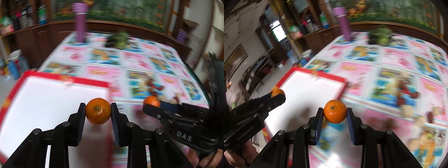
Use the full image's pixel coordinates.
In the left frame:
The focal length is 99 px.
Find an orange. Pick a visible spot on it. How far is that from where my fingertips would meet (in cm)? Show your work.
Where the fingertips would meet: at (97, 107), depth ≈ 13.1 cm
Orange: at (98, 113), depth ≈ 10.0 cm
Ahead = object depth − fingertip depth = 10.0 − 13.1 = -3.1 cm
Right of the fingertips ≈ 0.1 cm
Down from the fingertips ≈ -0.1 cm
Total distance = √(ahead² + right² + down²) = √((-3.1)² + 0.1² + (-0.1)²) = 3.1 cm
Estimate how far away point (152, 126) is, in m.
0.193
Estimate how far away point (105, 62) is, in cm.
36.7
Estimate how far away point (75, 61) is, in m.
0.363
